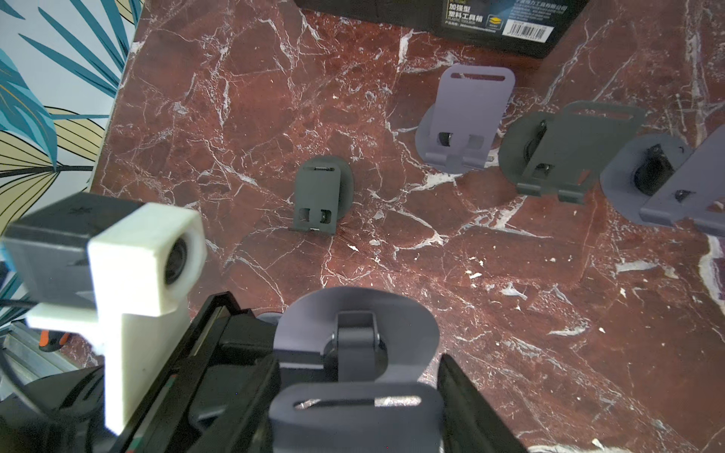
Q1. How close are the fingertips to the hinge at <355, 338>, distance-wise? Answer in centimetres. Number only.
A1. 1.5

